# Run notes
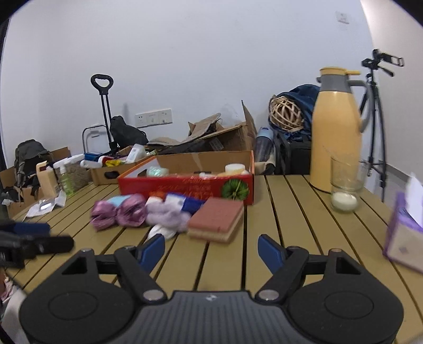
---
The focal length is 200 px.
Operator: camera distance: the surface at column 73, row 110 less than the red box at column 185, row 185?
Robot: No.
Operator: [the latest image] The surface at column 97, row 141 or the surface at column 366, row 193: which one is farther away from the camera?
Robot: The surface at column 97, row 141 is more distant.
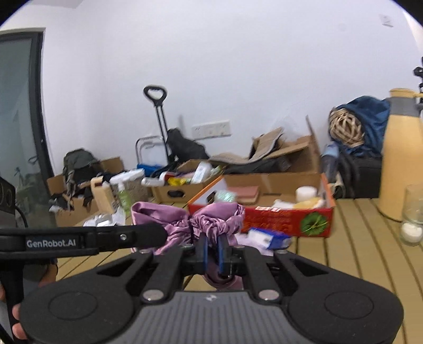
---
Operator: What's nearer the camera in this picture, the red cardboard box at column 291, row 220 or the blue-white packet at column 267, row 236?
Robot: The closer one is the blue-white packet.
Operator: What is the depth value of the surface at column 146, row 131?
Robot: Roughly 135.3 cm from the viewpoint.
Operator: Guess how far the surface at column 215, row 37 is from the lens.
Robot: 92.6 cm or so.
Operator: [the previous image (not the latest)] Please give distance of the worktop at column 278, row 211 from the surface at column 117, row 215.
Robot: Roughly 32.0 cm in a straight line.
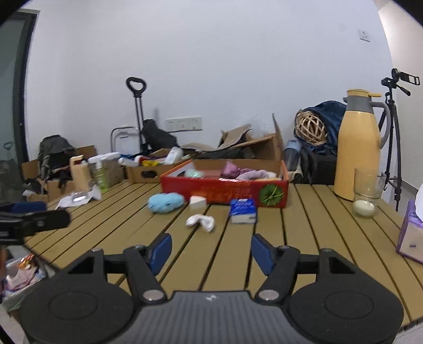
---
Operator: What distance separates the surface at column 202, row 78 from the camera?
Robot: The depth is 109.3 cm.
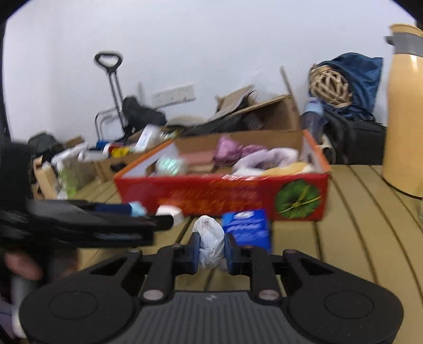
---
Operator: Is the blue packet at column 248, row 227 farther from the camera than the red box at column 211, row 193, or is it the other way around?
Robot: I think the red box.
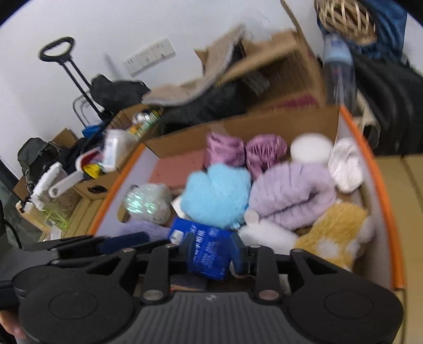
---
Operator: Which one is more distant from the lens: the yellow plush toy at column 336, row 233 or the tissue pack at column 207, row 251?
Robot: Farther: the tissue pack
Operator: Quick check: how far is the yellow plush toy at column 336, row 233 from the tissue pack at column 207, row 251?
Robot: Somewhere around 11.4 cm.
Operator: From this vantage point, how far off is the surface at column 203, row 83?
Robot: Roughly 33.4 cm from the viewpoint.
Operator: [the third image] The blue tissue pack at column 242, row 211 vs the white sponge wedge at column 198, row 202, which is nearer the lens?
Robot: The blue tissue pack is closest.
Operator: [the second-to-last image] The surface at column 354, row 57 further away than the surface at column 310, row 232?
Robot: Yes.
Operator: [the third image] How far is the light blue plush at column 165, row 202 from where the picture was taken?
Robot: That's 44.7 cm.
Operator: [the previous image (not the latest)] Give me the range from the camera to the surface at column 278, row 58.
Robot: About 72.7 cm from the camera.
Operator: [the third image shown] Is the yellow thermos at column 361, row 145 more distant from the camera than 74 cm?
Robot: No.
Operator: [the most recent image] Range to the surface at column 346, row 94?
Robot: Close to 26.5 cm.
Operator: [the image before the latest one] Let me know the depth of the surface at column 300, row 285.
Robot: The surface at column 300, row 285 sits about 5.8 cm away.
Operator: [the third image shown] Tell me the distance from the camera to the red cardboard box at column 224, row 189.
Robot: 46.9 cm from the camera.
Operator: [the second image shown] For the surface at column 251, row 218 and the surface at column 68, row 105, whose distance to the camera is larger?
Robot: The farther one is the surface at column 68, row 105.
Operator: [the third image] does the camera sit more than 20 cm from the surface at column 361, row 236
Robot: Yes.
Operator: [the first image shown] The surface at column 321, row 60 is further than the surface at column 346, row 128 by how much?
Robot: Close to 48.1 cm.
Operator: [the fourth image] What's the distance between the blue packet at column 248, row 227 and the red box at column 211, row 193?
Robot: My estimate is 7.1 cm.
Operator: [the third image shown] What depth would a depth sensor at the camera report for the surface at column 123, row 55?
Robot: The camera is 113.0 cm from the surface at column 123, row 55.
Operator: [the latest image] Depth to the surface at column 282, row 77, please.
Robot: It's about 33.0 cm away.
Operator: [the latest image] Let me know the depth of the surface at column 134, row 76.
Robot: That's 75.9 cm.
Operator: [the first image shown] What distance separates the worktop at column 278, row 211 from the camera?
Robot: It's 37.7 cm away.
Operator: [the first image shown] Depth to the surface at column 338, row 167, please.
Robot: 32.4 cm.
